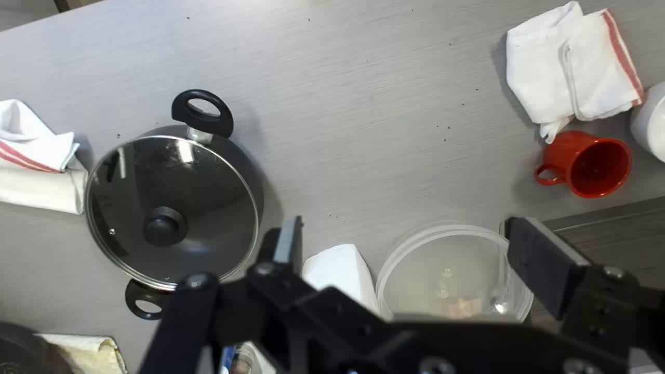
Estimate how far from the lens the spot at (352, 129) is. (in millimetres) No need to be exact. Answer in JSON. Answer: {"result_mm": 606}
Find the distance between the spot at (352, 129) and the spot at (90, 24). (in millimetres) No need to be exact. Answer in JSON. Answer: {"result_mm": 408}
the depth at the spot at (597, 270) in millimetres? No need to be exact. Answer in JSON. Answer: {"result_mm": 118}
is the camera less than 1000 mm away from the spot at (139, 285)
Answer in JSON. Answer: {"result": true}
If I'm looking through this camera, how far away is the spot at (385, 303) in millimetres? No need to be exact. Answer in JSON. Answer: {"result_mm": 679}
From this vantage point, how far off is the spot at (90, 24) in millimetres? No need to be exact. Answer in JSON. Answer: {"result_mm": 546}
